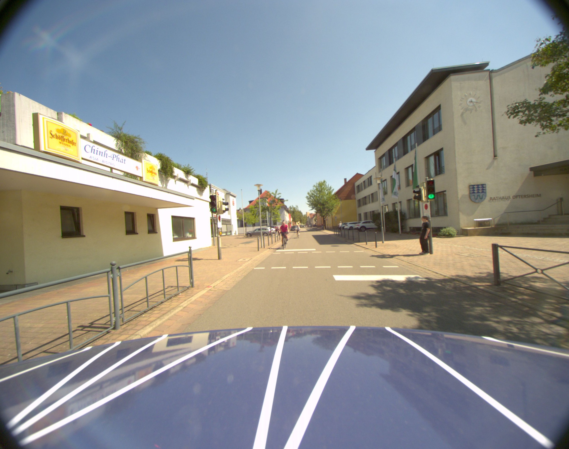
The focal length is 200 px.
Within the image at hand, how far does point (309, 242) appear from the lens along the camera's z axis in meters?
18.8

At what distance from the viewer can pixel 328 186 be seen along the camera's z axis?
47.8 metres

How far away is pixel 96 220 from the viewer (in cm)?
735

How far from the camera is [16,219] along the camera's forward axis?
17.3ft

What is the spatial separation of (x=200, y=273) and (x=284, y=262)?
11.2ft

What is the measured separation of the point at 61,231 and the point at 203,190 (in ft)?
31.8

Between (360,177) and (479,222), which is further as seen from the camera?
(360,177)

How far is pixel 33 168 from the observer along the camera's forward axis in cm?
400

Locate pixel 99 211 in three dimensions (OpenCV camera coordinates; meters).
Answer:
(-6.95, -0.55, 7.45)

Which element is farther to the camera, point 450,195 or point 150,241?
point 450,195

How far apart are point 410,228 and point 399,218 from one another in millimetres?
3860

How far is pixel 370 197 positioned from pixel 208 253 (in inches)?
1371

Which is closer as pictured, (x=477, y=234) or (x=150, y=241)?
(x=150, y=241)

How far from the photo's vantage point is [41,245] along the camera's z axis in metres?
5.71

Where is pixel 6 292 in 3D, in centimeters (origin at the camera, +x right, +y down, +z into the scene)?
(-737, 173, 527)

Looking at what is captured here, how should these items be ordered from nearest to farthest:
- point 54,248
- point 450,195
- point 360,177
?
1. point 54,248
2. point 450,195
3. point 360,177

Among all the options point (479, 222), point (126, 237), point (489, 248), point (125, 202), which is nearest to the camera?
point (125, 202)

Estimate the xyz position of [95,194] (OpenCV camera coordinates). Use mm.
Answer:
(-5344, -916, 5627)

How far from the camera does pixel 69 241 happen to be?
6.34 m

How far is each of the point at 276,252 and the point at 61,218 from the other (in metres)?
9.32

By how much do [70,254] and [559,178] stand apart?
2634 cm

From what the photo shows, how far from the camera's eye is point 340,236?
2359cm

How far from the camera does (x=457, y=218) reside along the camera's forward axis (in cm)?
1404
